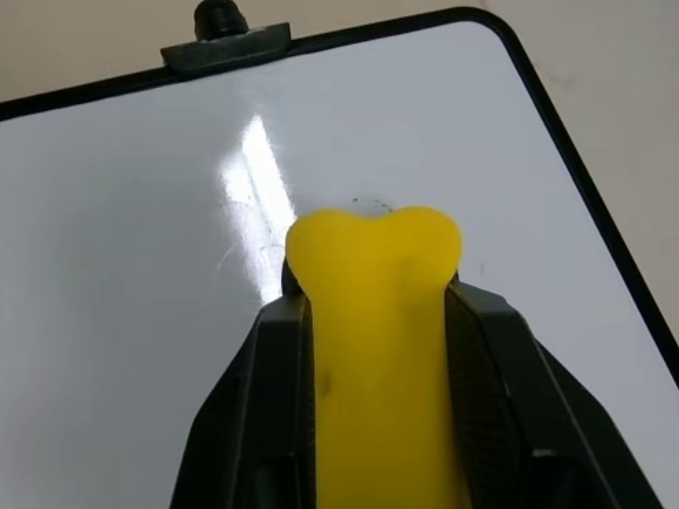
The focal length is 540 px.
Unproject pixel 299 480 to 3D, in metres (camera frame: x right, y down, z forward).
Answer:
(-0.005, 0.026, 0.062)

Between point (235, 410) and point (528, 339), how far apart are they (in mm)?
43

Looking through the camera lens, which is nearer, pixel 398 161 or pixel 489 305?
pixel 489 305

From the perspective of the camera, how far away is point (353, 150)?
0.406 feet

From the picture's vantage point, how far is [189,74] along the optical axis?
0.124m

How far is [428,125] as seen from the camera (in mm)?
127

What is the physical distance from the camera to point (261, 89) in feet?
0.409

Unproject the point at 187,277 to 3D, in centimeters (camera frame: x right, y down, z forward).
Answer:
(-3.3, 0.5, 11.5)

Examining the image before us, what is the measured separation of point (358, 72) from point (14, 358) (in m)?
0.098

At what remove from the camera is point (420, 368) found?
0.092m

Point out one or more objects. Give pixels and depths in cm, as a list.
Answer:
- yellow eraser (380, 383): 9.0 cm

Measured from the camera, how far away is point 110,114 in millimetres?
120

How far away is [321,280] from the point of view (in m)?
0.099

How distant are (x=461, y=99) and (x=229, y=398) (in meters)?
0.093

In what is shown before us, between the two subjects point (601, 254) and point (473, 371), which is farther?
point (601, 254)

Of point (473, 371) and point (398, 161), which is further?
point (398, 161)

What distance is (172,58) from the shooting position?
123 millimetres

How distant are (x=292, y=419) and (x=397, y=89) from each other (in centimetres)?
8.8
